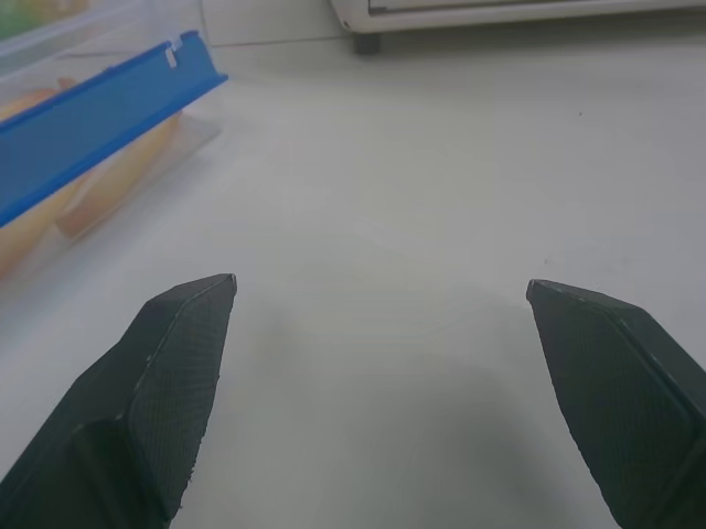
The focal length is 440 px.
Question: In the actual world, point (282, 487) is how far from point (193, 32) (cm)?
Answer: ~17.2 cm.

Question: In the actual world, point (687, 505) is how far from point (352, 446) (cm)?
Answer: ~6.4 cm.

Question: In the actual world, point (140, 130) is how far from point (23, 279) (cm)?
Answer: ~6.7 cm.

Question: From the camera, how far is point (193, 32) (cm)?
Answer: ~17.5 cm.

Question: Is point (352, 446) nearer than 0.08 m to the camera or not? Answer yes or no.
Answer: No.

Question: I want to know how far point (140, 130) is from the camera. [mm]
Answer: ~154 mm.

